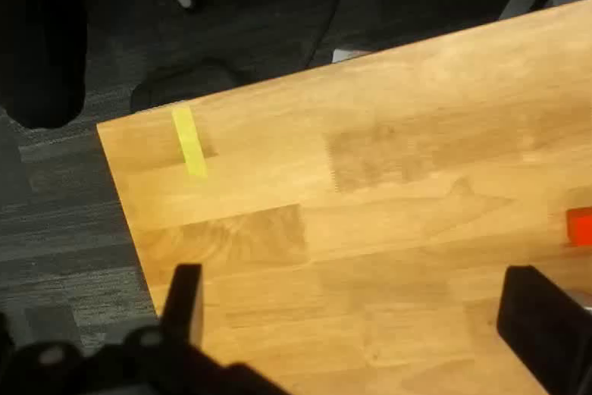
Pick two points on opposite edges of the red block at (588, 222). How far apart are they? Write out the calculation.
Actual span: about 3.9 cm
Endpoints: (588, 207), (590, 245)
Span in the image = sqrt((590 - 588)^2 + (245 - 207)^2) = 38 px
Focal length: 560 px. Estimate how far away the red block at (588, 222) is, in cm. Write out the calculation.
Distance from the camera = focal length * actual span / span in the image = 560 * 3.9 / 38 = 57.5 cm
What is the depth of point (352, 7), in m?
1.280
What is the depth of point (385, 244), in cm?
65.7
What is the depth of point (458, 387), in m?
0.693
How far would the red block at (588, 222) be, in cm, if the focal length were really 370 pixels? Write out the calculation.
Distance from the camera = focal length * actual span / span in the image = 370 * 3.9 / 38 = 38.0 cm
